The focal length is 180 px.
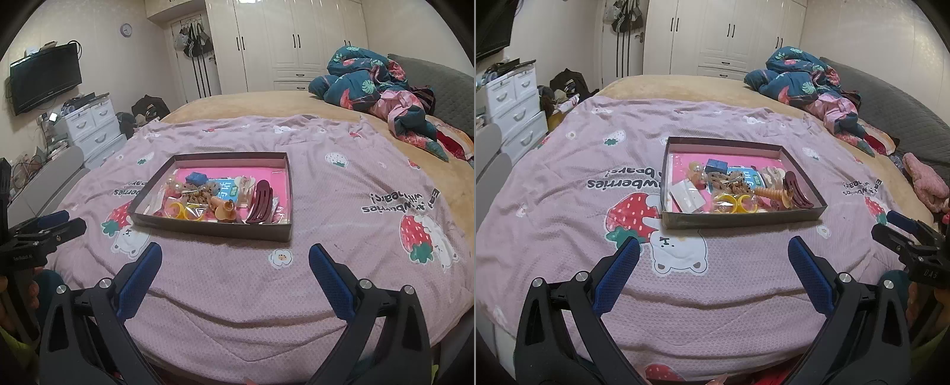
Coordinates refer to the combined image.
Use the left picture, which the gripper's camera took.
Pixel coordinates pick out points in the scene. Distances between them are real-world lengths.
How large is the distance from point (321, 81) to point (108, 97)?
1815 millimetres

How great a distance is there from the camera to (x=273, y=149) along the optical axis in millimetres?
488

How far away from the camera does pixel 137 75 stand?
1887 mm

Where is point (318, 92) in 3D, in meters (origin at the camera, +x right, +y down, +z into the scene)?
(0.644, -0.792, 1.135)

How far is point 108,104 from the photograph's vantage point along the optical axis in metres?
1.214

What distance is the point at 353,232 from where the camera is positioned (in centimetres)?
24.4

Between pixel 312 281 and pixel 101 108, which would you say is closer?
pixel 312 281

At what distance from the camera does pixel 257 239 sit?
0.275 metres

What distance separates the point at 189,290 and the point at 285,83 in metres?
2.775

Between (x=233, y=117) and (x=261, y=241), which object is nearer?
(x=261, y=241)

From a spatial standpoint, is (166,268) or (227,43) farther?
(227,43)

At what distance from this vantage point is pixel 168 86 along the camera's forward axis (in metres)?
2.682

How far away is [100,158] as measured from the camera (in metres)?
1.213

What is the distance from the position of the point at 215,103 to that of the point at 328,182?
116.9cm

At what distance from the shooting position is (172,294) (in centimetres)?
21.2

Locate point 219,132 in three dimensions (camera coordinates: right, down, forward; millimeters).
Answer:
(-59, -229, 636)

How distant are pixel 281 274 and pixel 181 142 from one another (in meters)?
0.551
